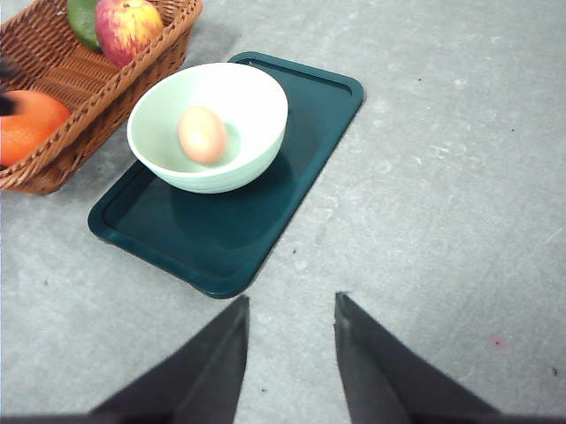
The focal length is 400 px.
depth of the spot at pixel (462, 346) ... 27.8 cm
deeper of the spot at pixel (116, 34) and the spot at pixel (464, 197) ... the spot at pixel (116, 34)
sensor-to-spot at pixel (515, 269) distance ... 30.5 cm
